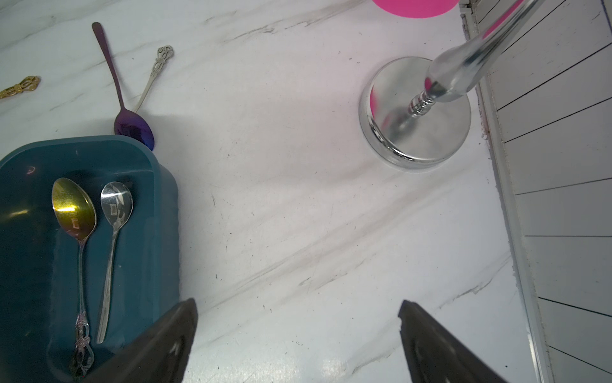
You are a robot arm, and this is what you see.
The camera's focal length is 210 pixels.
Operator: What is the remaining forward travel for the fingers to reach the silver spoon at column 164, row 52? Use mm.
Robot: 295 millimetres more.
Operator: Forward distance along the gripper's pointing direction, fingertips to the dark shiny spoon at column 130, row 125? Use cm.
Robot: That'd be 21.1 centimetres.
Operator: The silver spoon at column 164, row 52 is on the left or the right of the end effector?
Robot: Left, judging by the image.
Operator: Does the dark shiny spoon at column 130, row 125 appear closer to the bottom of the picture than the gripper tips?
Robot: No.
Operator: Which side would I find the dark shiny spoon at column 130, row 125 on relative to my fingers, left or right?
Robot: left
